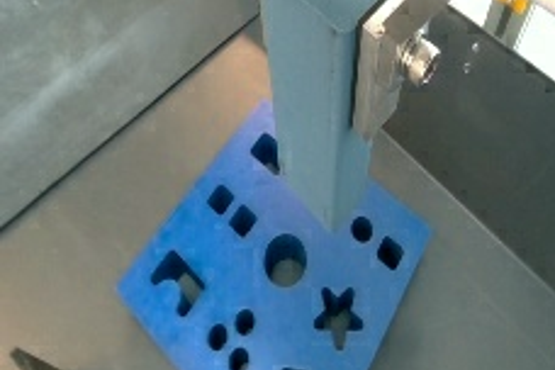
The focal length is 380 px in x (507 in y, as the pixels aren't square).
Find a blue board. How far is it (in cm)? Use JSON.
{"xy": [271, 317], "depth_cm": 35.0}
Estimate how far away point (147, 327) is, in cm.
34.6
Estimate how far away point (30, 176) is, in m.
0.46
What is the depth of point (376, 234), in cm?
38.3
